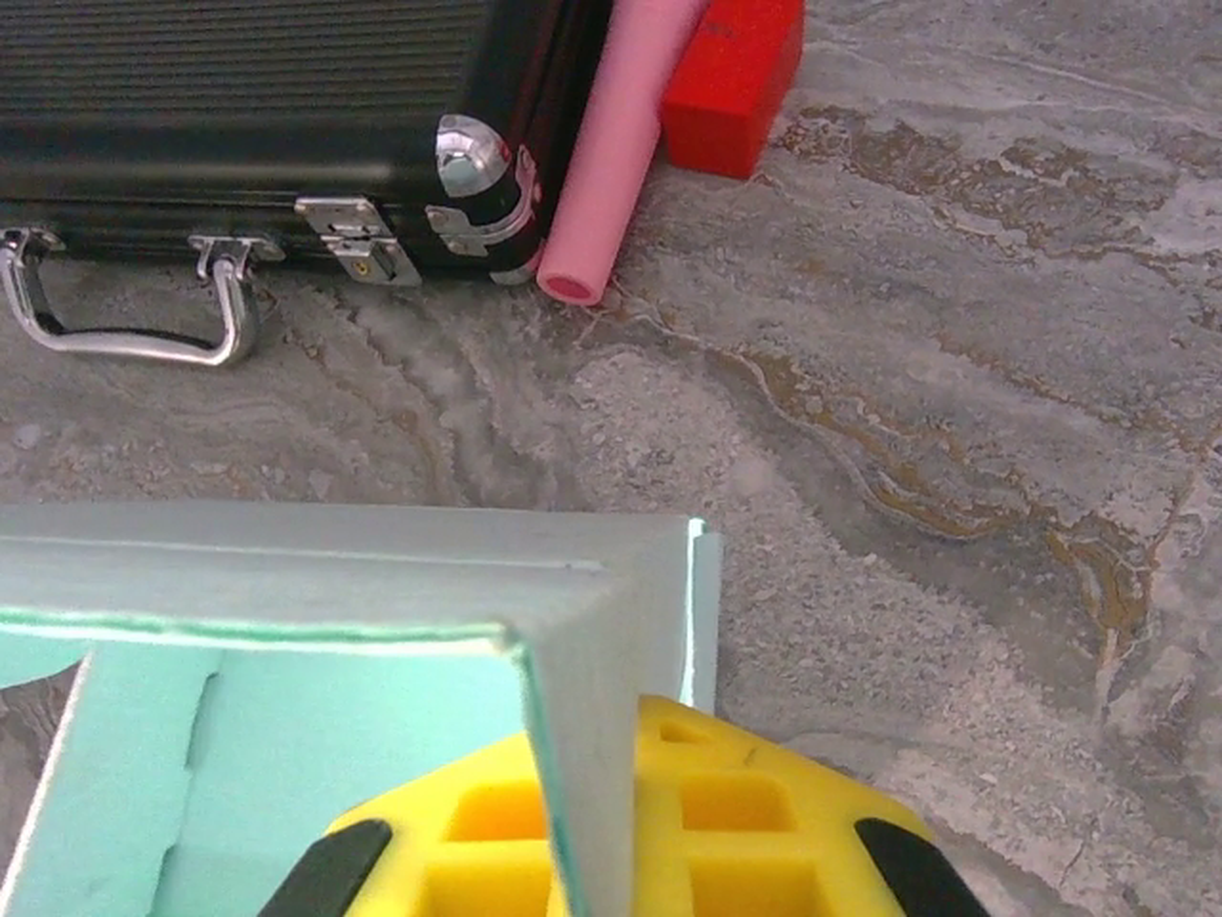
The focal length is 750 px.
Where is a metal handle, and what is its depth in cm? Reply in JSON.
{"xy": [226, 258], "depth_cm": 24.6}
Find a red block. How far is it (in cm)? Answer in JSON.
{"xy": [732, 81], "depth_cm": 23.7}
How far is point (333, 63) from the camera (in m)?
0.22
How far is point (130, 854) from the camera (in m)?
0.19
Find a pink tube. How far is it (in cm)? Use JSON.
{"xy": [652, 29], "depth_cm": 24.9}
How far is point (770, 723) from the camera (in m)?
0.19
